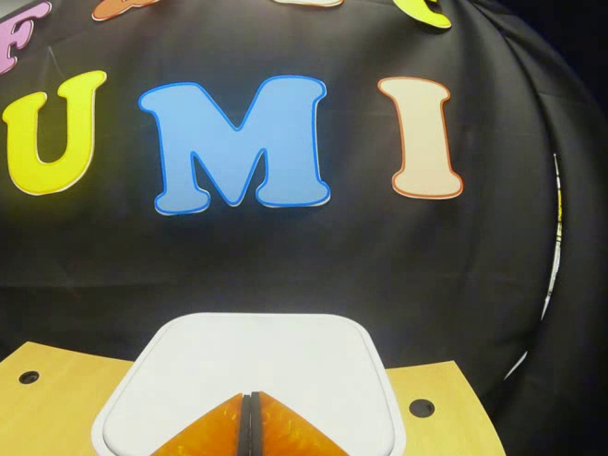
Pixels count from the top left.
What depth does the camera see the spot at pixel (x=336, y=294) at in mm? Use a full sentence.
The spot at pixel (x=336, y=294) lies at roughly 565 mm from the camera.

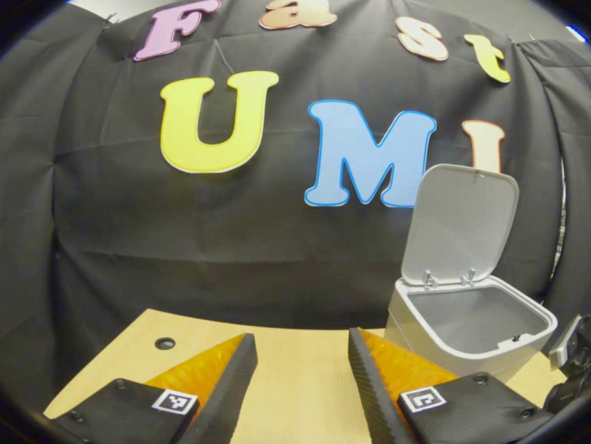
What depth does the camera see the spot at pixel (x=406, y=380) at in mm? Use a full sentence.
The spot at pixel (x=406, y=380) lies at roughly 74 mm from the camera.

